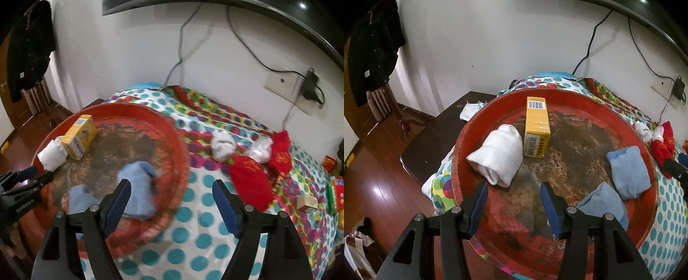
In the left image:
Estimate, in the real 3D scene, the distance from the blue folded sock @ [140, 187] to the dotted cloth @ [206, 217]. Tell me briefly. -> approx 108 millimeters
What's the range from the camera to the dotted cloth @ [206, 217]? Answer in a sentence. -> The depth is 171 millimeters.
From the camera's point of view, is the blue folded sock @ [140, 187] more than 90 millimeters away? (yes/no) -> Yes
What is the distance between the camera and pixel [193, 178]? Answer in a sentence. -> I'd say 216 millimeters.
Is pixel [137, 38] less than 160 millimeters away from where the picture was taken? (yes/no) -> No
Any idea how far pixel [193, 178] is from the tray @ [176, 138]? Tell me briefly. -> About 75 millimeters apart.
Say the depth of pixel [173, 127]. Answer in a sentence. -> Its depth is about 243 millimeters.
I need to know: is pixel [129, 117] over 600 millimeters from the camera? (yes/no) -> No
